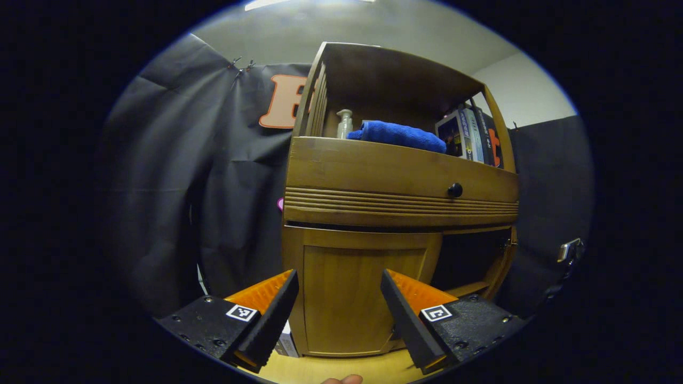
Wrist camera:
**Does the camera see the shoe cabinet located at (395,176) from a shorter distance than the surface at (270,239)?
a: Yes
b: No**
a: Yes

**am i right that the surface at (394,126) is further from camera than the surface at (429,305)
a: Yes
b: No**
a: Yes

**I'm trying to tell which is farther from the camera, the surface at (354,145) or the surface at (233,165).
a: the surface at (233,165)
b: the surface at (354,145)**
a: the surface at (233,165)

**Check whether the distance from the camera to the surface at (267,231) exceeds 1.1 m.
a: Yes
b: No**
b: No

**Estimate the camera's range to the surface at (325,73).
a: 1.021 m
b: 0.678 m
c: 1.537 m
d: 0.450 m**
d: 0.450 m

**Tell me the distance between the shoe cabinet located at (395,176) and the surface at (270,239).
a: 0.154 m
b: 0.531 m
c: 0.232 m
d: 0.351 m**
b: 0.531 m

